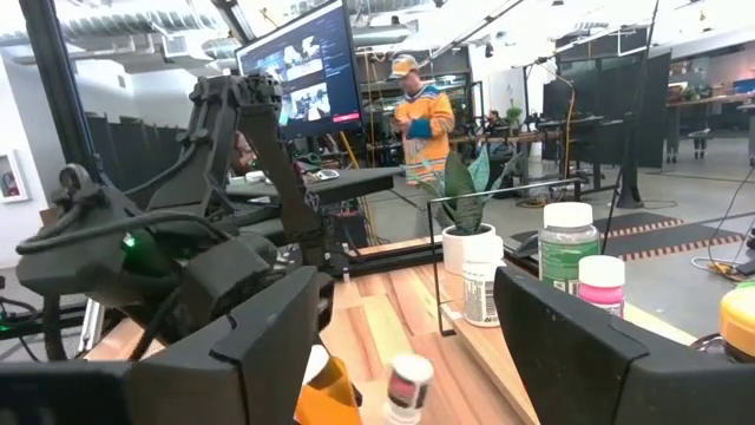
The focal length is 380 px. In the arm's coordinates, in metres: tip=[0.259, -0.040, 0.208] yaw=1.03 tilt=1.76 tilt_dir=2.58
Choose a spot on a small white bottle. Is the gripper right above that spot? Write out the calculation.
Small white bottle: at (484, 257)
Spot straight below the gripper: below the image
Error right in the image ≈ 0.094 m
Error up in the image ≈ 0.288 m
Image right, in the arm's axes = (cos(yaw), sin(yaw)) = (cos(1.03), sin(1.03)) = (0.515, 0.857)
Image up, in the arm's axes = (-sin(yaw), cos(yaw)) = (-0.857, 0.515)
Move = error right × image right + error up × image up = 0.094 × (0.515, 0.857) + 0.288 × (-0.857, 0.515) = (-0.198, 0.229) m
Goal = tip + move = (0.259, -0.040) + (-0.198, 0.229) = (0.061, 0.189) m
Length of the move = √((-0.198)² + 0.229²) = 0.303 m
Lined up (within 0.02 m)? 0.303 ≥ 0.02, so no
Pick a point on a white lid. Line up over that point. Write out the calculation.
White lid: at (602, 267)
Spot straight below the gripper: below the image
Error right in the image ≈ 0.189 m
Error up in the image ≈ 0.233 m
Image right, in the arm's axes = (cos(yaw), sin(yaw)) = (cos(1.03), sin(1.03)) = (0.515, 0.857)
Image up, in the arm's axes = (-sin(yaw), cos(yaw)) = (-0.857, 0.515)
Move = error right × image right + error up × image up = 0.189 × (0.515, 0.857) + 0.233 × (-0.857, 0.515) = (-0.102, 0.282) m
Goal = tip + move = (0.259, -0.040) + (-0.102, 0.282) = (0.157, 0.242) m
Length of the move = √((-0.102)² + 0.282²) = 0.300 m
Already lined up (within 0.02 m)? 0.300 ≥ 0.02, so no
